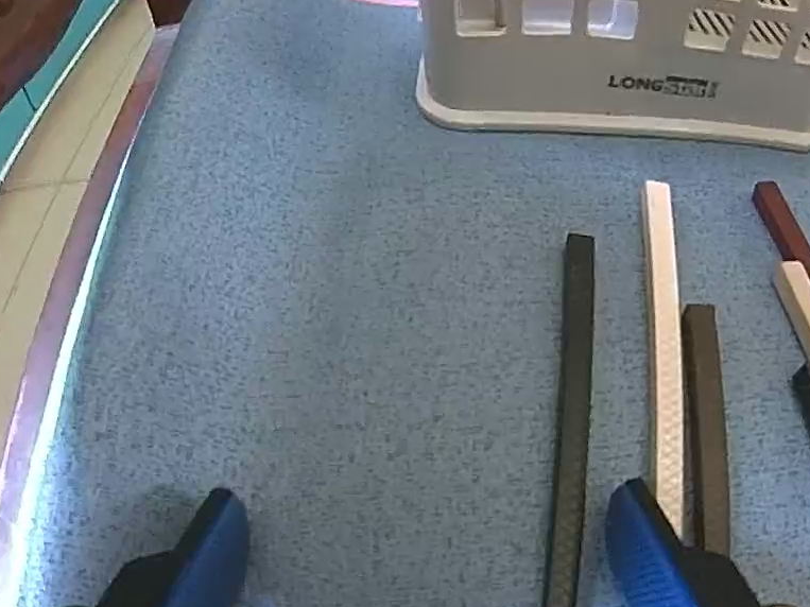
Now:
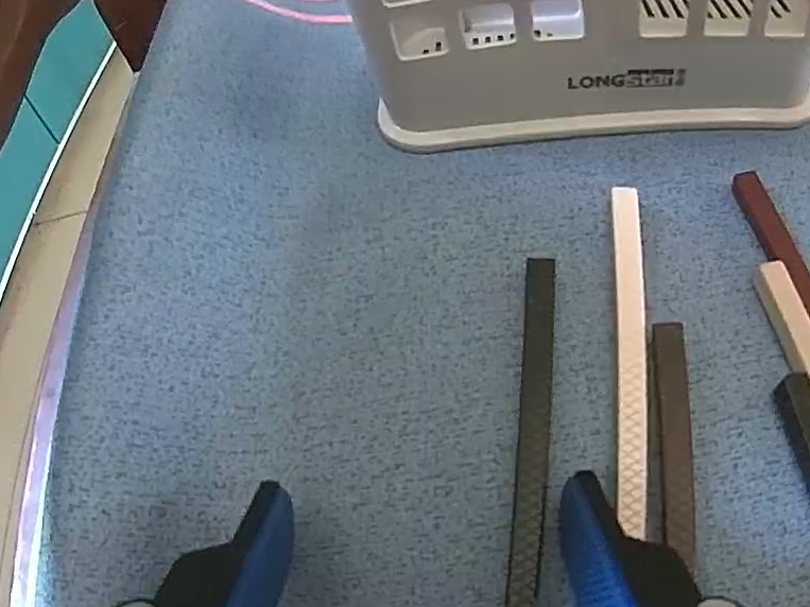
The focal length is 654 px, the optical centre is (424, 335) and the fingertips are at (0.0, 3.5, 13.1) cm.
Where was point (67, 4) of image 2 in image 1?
out of view
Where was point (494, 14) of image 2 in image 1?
[555, 4]
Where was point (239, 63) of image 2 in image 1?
[286, 21]
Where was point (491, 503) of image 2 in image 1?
[531, 459]
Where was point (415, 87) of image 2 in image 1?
[464, 64]
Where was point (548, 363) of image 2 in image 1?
[588, 330]
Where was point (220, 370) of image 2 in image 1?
[253, 314]
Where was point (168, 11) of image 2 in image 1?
out of view
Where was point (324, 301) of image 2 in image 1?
[362, 252]
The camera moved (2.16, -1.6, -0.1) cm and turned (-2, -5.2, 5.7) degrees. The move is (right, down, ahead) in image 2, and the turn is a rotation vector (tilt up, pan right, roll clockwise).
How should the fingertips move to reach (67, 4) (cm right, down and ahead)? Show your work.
In image 1: out of view, so can't triangulate
Estimated depth ~ 16.0 cm
Right of the camera ~ -11.0 cm
Down from the camera ~ -10.2 cm
Offset = (right, down, depth) - fingertips = (-11.0, -10.2, 16.0) - (0.0, 3.5, 13.1) = (-11.0, -13.7, 2.9) cm
Between the fingers? no
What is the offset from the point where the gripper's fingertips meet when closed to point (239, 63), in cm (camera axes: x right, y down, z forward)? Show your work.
In image 1: (286, 21)
Lens distortion: significant, but it mostly cancels in the depth
Corrected for the turn = (286, 21) rotated by (2, 5.2, -5.7) degrees = (314, 11)
Parallax in x = 314 - 239 = 75 px
Pixels from centre = 314 - 424 = -110 px
Depth = (focal length * move right - pixels from centre * move ahead) / parallax = (654 * 2.16 - (-110) * (-0.1)) / 75 = (1412.64 - 11) / 75 = 1401.64 / 75 = 18.7 cm
Right of the camera ~ -5.8 cm
Down from the camera ~ -8.6 cm
Offset = (right, down, depth) - fingertips = (-5.8, -8.6, 18.7) - (0.0, 3.5, 13.1) = (-5.8, -12.1, 5.6) cm
Between the fingers? no
